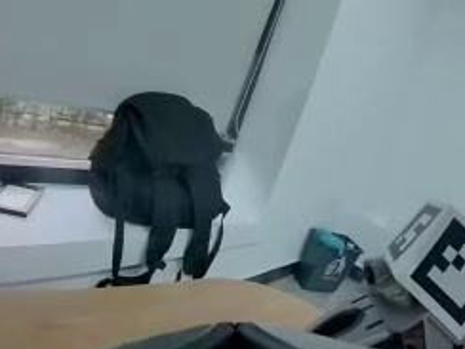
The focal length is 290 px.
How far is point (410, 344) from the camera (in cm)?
15.6
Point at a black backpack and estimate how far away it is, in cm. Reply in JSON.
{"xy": [161, 147], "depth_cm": 69.7}
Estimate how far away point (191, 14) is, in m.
0.750
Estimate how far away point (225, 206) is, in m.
0.859
